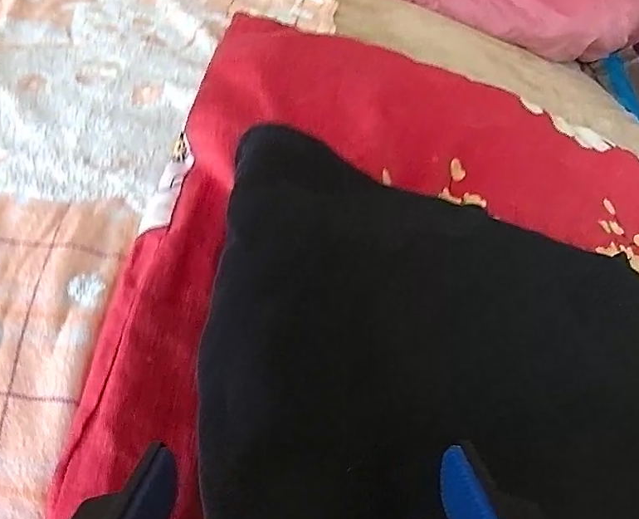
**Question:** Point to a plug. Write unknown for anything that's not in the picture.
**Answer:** unknown

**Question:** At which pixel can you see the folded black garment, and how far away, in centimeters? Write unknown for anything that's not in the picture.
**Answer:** (440, 364), 20.4 centimeters

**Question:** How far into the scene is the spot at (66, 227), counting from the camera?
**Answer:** The depth is 23.8 centimeters.

